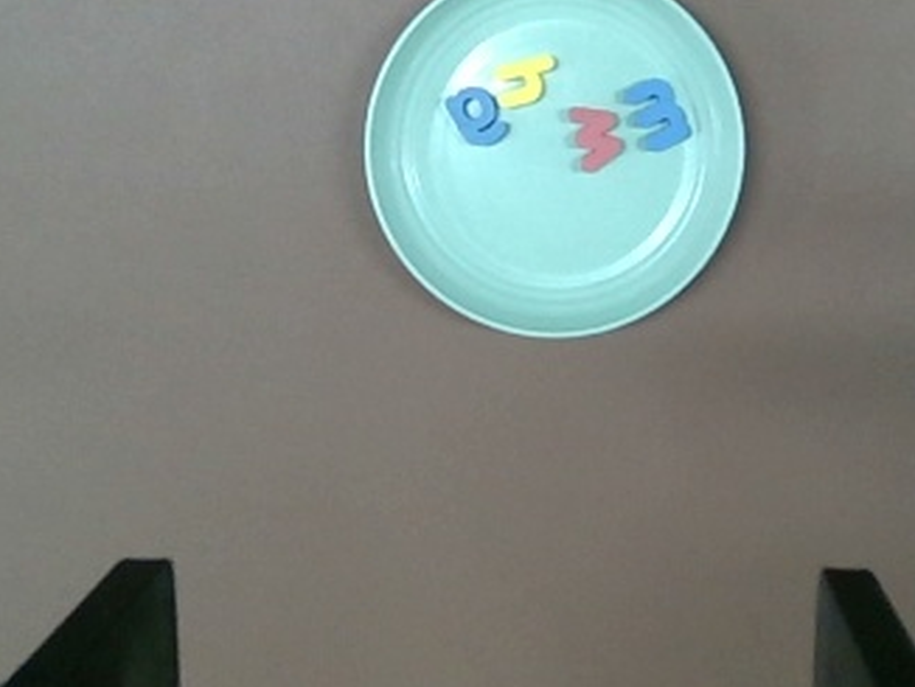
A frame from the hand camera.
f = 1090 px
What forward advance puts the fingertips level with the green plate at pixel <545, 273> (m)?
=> 0.430 m.
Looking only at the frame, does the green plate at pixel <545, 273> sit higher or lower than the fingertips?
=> Higher.
